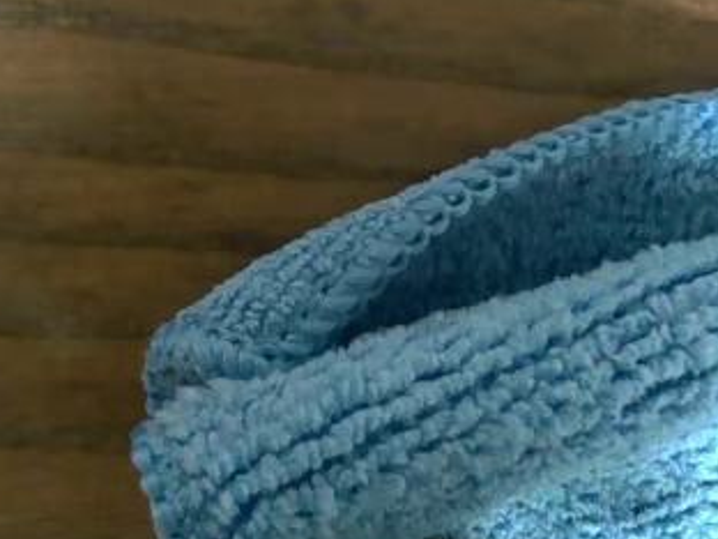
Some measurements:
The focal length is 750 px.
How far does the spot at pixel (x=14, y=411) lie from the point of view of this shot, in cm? Its depth is about 8.2 centimeters.
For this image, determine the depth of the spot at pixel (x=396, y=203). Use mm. It's 83 millimeters away.
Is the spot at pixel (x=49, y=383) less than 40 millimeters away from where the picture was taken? no
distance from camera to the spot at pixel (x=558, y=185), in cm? 8.8 centimeters, roughly.
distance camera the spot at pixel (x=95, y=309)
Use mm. I'd estimate 81 millimeters.
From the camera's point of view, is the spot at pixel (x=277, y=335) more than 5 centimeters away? yes
